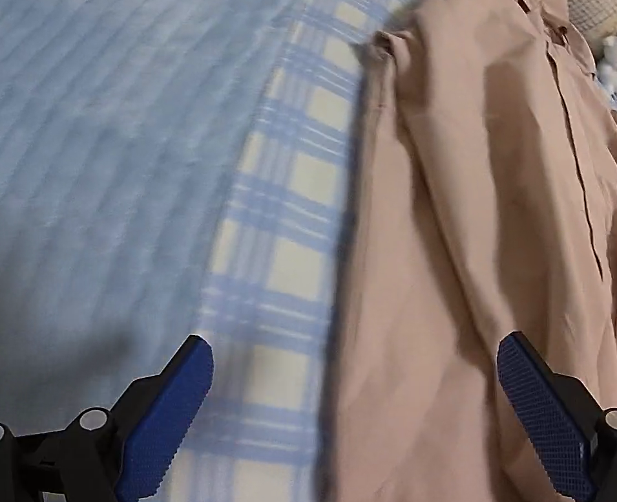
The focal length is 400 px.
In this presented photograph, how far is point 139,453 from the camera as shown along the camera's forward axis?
0.262ft

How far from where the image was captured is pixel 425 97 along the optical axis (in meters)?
0.257

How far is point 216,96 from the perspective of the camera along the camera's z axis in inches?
8.74

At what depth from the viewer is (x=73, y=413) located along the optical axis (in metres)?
0.143

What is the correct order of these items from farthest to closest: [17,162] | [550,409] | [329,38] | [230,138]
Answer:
[329,38] → [230,138] → [17,162] → [550,409]

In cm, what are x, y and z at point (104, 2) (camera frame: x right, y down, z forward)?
(-14.0, -15.9, 19.8)

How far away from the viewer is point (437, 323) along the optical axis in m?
0.234

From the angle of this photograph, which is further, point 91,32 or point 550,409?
point 91,32

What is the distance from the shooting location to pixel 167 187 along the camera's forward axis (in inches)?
7.59

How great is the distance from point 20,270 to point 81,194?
0.158 feet

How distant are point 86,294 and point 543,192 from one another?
0.284 meters

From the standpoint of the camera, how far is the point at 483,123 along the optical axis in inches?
11.31

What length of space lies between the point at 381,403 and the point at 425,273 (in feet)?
0.285

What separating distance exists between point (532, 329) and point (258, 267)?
17.6 cm

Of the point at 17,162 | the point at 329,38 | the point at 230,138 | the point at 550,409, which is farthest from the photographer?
the point at 329,38

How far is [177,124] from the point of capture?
0.671ft

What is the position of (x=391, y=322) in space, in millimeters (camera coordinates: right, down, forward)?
(47, 41, 221)

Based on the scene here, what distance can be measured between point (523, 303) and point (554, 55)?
1.421ft

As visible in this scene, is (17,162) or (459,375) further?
(459,375)

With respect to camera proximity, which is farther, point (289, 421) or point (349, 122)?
point (349, 122)

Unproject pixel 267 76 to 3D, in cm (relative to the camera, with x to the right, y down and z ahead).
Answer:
(-2.9, -11.4, 24.3)

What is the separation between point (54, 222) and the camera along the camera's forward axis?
16.1 cm

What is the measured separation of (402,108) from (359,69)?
51 millimetres
